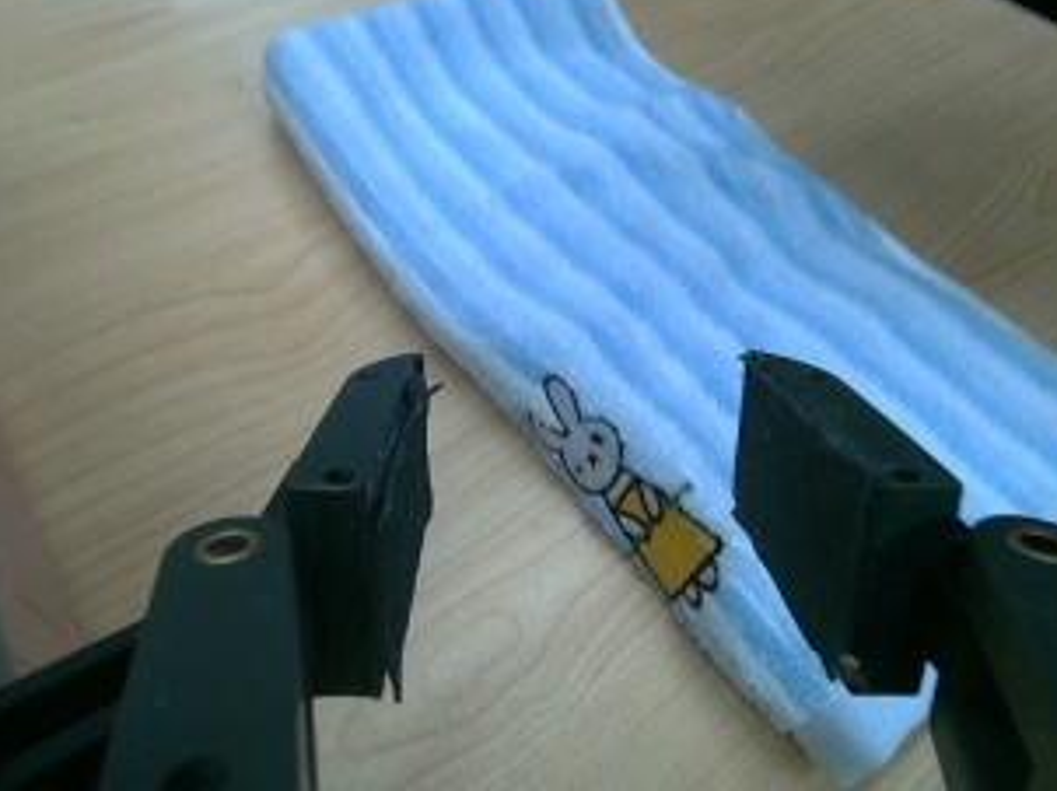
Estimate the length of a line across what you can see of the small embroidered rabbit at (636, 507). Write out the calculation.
True size ≈ 5.1 cm
Edge pixels: (560, 426), (713, 589)
Apparent size = √((713 - 560)² + (589 - 426)²) = 224 px
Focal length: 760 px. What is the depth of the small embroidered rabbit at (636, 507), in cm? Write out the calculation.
Depth = focal length × true size / apparent size = 760 × 5.1 / 224 = 17.3 cm
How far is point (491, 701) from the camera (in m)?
0.162
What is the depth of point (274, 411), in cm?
20.1
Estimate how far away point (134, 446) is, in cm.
19.2
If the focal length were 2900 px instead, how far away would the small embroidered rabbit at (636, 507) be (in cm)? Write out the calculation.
Depth = focal length × true size / apparent size = 2900 × 5.1 / 224 = 66.0 cm
